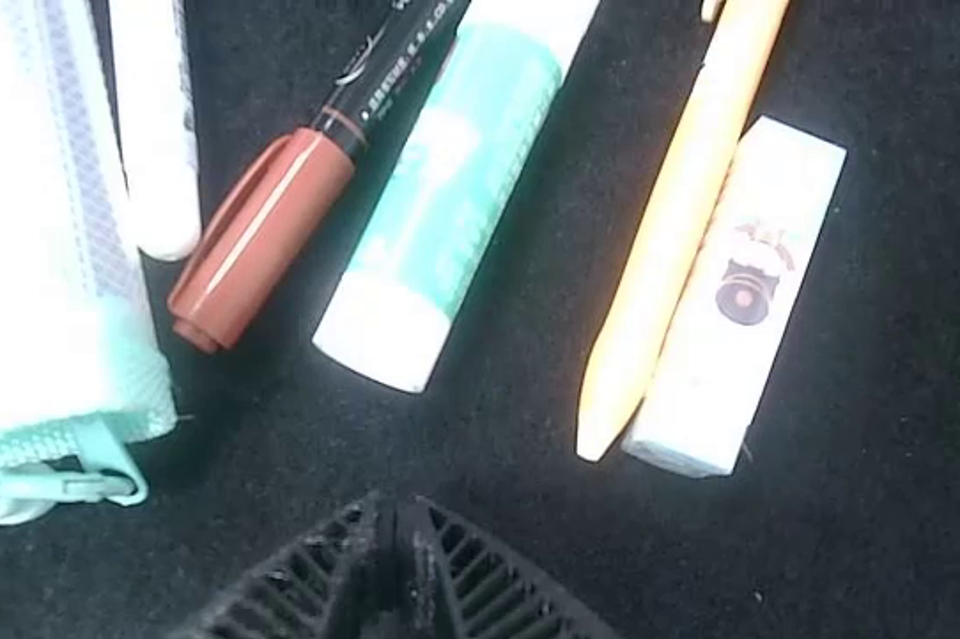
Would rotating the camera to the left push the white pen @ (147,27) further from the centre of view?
No
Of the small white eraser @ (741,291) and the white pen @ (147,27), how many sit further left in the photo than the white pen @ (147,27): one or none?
None
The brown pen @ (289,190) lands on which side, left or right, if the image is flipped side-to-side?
Right
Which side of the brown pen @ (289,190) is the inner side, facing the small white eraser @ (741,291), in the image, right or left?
Right
